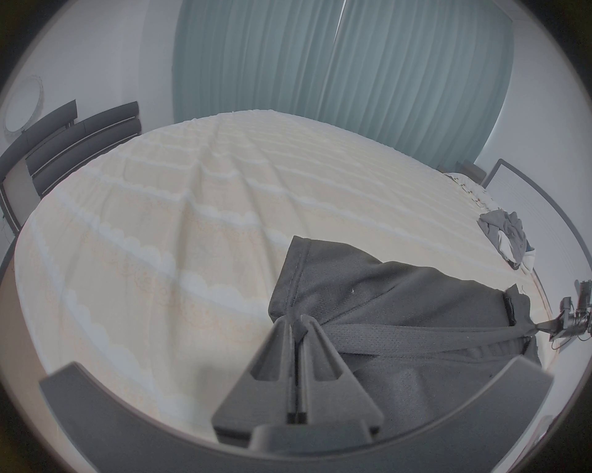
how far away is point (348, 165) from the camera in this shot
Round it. 35 cm
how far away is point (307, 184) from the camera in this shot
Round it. 24 cm
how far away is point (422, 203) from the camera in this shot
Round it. 32 cm
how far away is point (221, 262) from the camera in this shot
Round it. 12 cm
